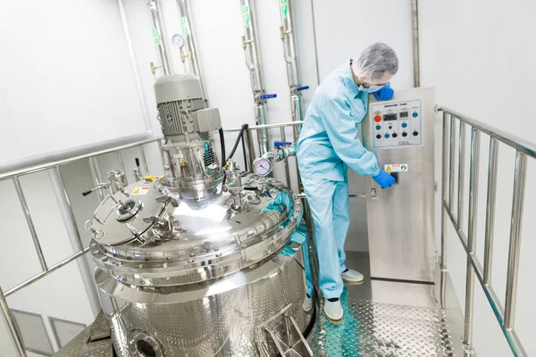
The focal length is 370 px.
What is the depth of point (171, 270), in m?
1.663
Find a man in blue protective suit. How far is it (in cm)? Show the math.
Pixel: (334, 161)
Opposite edges: (326, 313), (361, 51)
Apparent size = √((361 − 326)² + (313 − 51)²) = 264 px
True size ≈ 161.4 cm
Depth = focal length × true size / apparent size = 370 × 161.4 / 264 = 226.2 cm
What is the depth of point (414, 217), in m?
2.410
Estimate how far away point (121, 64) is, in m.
3.266
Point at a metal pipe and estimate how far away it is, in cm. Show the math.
Pixel: (471, 236)
Opposite edges: (467, 345), (474, 129)
Apparent size = √((474 − 467)² + (345 − 129)²) = 216 px
True size ≈ 99.1 cm
Depth = focal length × true size / apparent size = 370 × 99.1 / 216 = 169.8 cm
